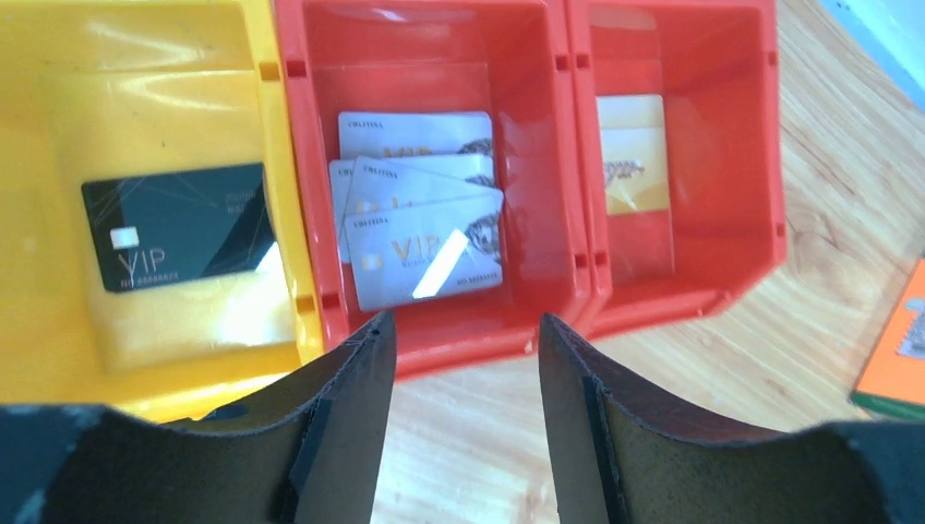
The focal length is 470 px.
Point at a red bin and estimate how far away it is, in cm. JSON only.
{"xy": [436, 349], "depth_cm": 23.7}
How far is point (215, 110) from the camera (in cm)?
23.5
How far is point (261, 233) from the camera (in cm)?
24.4
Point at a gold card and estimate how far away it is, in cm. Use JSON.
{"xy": [631, 153], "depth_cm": 30.4}
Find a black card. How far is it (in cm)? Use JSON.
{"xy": [180, 224], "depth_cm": 23.4}
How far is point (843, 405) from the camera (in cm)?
38.6
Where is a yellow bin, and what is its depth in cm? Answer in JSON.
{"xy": [44, 274], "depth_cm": 20.2}
